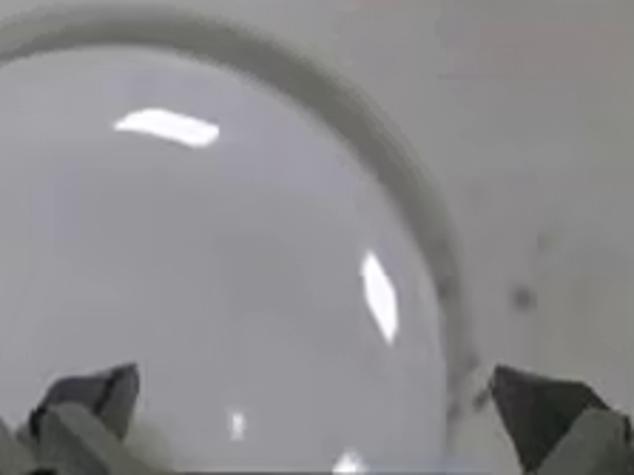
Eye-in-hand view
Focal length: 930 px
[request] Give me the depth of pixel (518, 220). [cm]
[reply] Roughly 47.7 centimetres
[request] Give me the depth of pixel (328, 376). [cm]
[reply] Roughly 45.9 centimetres
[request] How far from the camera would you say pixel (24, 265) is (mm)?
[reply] Roughly 428 millimetres
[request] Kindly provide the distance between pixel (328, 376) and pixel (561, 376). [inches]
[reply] Roughly 4.9 inches
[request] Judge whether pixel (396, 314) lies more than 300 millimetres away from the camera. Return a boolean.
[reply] True
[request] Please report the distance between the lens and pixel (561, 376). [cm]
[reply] Roughly 48.9 centimetres
